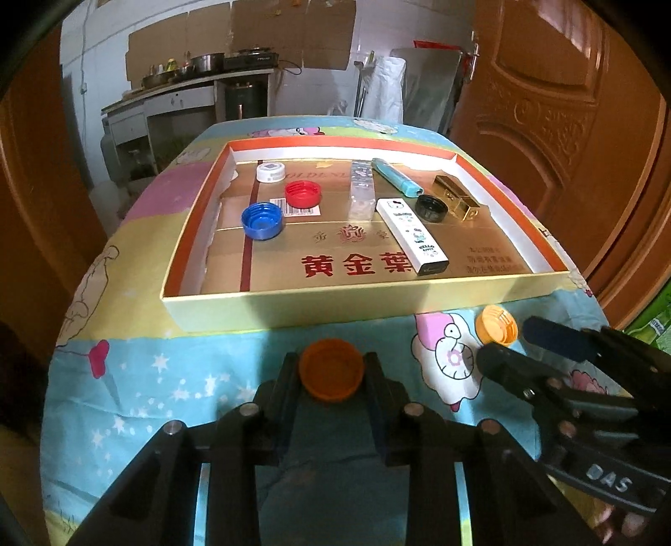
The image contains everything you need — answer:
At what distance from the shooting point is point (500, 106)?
0.539 metres

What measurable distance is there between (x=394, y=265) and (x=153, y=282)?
0.171 m

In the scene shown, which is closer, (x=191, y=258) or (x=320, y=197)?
(x=191, y=258)

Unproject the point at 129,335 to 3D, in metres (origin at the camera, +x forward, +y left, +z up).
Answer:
(0.121, 0.125, -0.026)

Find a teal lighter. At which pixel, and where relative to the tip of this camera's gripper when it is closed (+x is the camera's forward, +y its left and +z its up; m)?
(396, 177), offset (0.108, -0.066, 0.153)

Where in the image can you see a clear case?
(362, 191)

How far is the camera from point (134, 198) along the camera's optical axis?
2.908ft

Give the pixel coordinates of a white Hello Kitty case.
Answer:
(413, 235)

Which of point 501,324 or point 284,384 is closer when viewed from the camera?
point 284,384

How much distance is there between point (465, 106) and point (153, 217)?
3.653 ft

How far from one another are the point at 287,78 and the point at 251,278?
194.2 cm

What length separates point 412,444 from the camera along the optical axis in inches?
2.62

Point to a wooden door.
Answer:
(566, 126)

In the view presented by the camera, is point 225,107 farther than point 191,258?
Yes

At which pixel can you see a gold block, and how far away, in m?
(456, 198), 0.225 m

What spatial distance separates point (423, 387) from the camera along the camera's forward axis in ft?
0.404

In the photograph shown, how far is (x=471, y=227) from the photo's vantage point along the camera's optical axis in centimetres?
22.0

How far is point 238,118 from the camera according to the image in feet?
4.129

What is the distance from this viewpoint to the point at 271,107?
1.221 metres

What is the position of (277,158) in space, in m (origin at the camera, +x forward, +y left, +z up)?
(0.267, 0.064, 0.157)

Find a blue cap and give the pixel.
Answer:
(262, 219)

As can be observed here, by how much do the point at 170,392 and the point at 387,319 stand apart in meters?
0.127

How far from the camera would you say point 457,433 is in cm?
6.8
